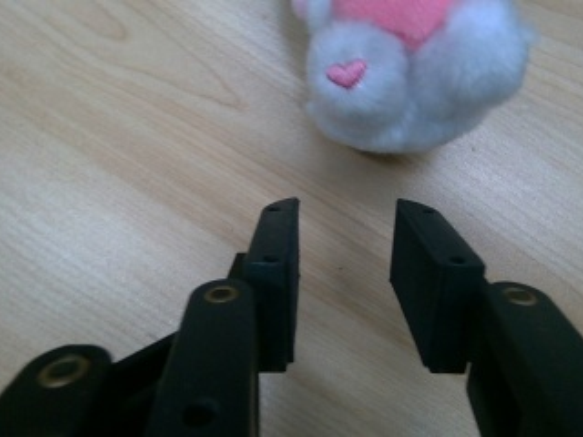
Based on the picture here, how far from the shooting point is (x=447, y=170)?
0.130m

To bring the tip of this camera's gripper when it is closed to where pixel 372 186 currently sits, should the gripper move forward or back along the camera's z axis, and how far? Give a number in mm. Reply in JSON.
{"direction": "forward", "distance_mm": 19}

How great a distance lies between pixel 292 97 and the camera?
13.6 centimetres

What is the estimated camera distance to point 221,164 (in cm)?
13.5

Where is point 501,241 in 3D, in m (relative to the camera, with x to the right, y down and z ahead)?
(0.069, 0.007, 0.127)

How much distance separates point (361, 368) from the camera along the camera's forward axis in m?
0.126

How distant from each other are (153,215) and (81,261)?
2.8cm

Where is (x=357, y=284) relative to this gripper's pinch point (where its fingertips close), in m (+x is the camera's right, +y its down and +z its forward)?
(0.006, 0.015, 0.017)

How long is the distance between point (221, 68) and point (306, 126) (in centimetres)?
3.6

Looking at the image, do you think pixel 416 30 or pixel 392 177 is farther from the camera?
pixel 392 177

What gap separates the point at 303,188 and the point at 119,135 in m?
0.066

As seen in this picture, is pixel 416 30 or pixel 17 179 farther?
pixel 17 179

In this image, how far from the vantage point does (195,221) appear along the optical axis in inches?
5.27

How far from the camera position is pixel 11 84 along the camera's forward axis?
143mm

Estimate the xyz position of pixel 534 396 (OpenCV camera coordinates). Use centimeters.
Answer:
(3.2, 2.3, 5.0)

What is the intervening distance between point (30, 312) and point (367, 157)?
122 mm

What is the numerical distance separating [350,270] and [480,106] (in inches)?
2.50

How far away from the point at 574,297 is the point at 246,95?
12.8 cm

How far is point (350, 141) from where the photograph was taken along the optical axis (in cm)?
10.5

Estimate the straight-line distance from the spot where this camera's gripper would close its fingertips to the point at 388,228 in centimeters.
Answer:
2.5

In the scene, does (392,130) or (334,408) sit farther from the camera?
(334,408)

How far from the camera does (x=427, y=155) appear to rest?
0.131 metres

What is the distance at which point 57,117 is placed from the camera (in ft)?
0.461

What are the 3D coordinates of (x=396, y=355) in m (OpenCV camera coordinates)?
(0.034, 0.044, 0.125)

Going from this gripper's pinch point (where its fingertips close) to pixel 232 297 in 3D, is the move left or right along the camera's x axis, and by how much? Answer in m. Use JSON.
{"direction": "left", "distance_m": 0.026}
